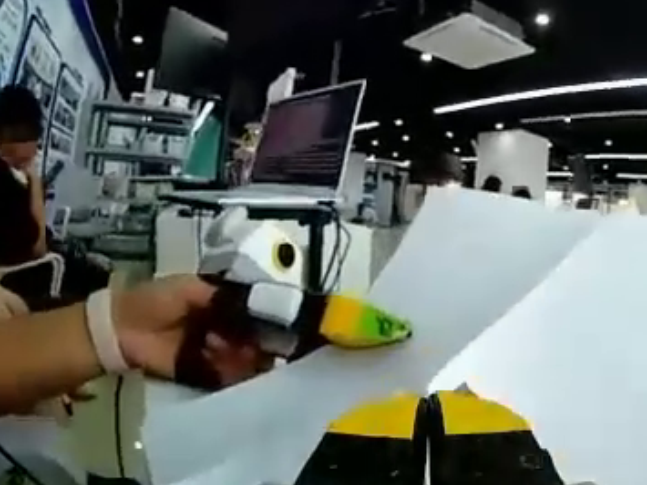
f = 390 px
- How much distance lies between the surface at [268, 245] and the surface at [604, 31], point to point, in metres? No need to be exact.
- 3.89 m
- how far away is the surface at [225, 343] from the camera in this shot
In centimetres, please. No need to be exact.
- 26 cm
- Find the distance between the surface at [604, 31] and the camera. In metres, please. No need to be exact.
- 2.47 m
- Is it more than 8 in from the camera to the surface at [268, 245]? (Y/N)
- Y
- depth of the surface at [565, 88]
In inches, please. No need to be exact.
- 145 in
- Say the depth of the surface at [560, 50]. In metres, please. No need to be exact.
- 3.06 m
